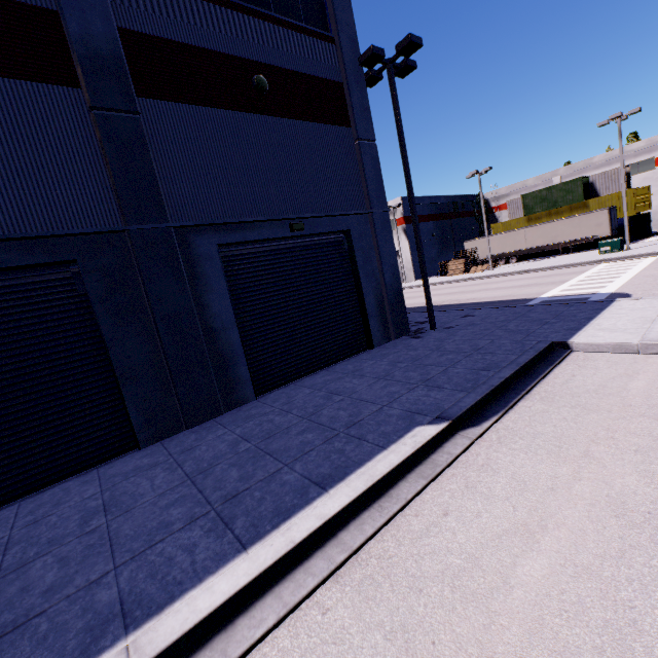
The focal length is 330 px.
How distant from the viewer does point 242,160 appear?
9.25m

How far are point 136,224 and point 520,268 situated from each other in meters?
30.9

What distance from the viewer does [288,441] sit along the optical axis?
6355 mm

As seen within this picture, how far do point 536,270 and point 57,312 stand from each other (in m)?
30.7

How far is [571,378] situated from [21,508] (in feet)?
36.3

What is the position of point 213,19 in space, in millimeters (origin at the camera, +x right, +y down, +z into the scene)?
(-3090, -8281, 8789)

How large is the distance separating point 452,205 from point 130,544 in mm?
54915

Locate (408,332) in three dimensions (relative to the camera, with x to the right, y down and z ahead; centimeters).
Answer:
(323, 15, 1333)

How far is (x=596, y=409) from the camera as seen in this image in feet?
18.6

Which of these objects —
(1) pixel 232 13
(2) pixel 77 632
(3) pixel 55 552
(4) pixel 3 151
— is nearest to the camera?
(2) pixel 77 632

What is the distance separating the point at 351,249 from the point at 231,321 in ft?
17.3

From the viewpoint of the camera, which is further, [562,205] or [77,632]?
[562,205]

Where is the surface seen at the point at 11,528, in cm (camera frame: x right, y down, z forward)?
(-522, 329, 541)

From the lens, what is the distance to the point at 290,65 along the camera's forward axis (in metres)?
10.2

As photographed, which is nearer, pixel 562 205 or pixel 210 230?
pixel 210 230

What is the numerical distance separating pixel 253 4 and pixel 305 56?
190 centimetres

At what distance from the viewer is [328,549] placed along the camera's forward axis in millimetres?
3879

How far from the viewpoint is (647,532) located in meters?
3.33

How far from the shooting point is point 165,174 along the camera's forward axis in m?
8.03

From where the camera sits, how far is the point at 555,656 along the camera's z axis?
2520 mm

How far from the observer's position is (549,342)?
339 inches

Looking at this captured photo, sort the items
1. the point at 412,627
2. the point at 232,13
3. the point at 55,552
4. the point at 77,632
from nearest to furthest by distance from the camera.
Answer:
the point at 412,627 < the point at 77,632 < the point at 55,552 < the point at 232,13
